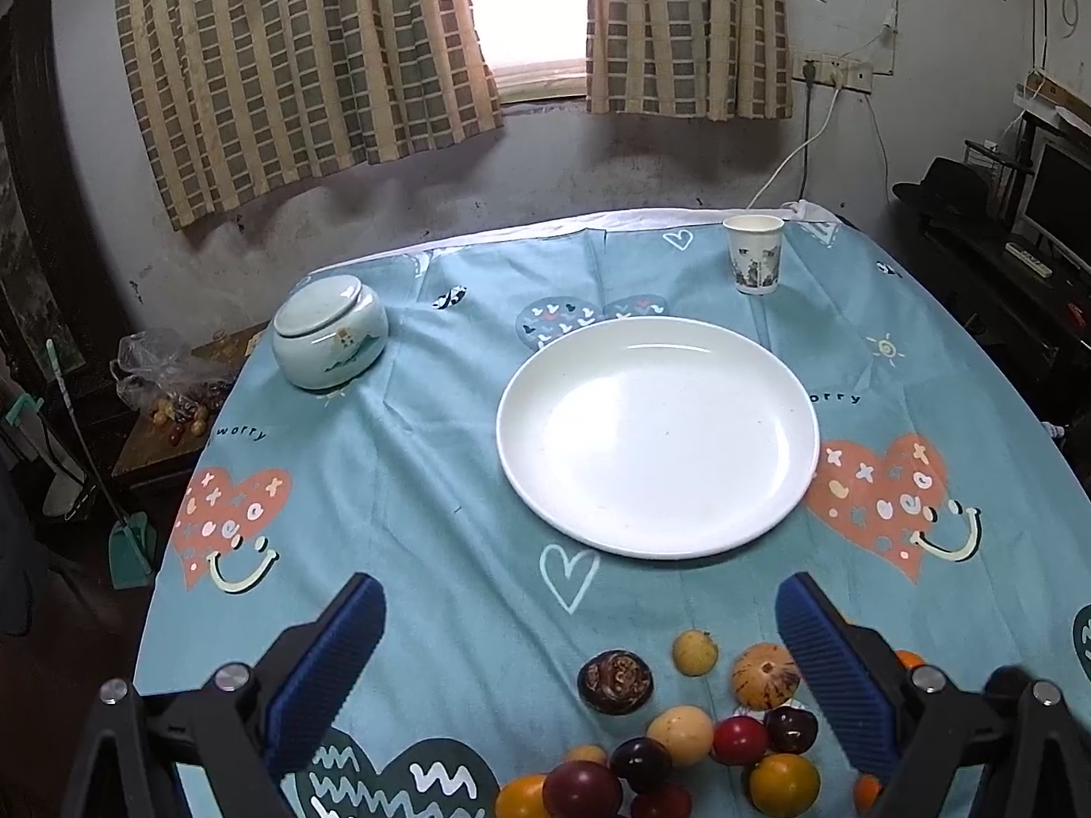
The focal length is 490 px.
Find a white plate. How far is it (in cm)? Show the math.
Location: (651, 437)
Opposite edges: (496, 438), (818, 438)
Apparent span = 818 - 496 = 322 px
True span ≈ 24.9 cm
Depth = focal length * true span / apparent span = 490 * 24.9 / 322 = 37.9 cm
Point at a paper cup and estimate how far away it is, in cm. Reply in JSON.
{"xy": [752, 232], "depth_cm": 47.6}
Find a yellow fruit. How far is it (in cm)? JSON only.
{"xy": [682, 730], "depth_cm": 22.3}
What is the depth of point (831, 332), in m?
0.47
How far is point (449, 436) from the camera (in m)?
0.42
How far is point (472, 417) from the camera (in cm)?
43.0
